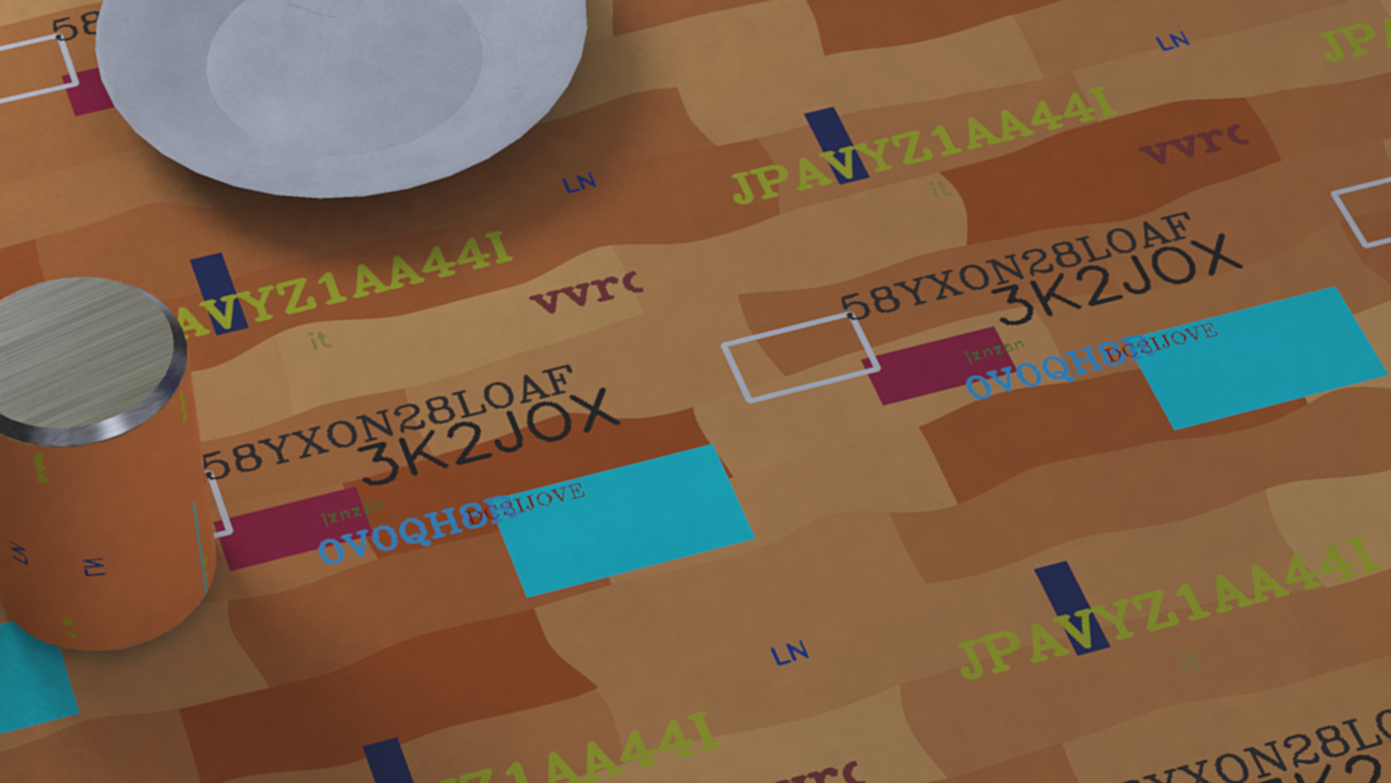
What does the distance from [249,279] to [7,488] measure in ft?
0.64

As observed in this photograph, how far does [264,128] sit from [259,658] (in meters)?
0.25

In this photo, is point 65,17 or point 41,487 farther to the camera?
point 65,17

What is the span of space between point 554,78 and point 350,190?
0.305ft

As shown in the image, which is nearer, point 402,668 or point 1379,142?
point 402,668

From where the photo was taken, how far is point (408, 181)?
1.57m

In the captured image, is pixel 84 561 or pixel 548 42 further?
pixel 548 42

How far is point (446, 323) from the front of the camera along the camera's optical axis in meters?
1.55

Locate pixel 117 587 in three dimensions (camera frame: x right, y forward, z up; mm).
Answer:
(-188, 1425, -64)

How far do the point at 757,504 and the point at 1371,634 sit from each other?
0.21m

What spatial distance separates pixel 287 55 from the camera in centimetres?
164.3

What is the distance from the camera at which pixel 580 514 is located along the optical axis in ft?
4.89

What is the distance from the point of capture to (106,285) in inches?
55.67

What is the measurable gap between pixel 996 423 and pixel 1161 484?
2.45 inches

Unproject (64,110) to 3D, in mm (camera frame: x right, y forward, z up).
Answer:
(-235, 1629, 104)

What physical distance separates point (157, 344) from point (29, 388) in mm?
43

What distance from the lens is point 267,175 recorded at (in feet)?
5.19

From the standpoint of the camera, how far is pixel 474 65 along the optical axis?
5.373 ft

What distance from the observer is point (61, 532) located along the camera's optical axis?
4.602 ft

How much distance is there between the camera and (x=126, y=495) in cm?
139.6

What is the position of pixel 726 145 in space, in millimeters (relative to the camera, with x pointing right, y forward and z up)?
(12, 1613, 91)
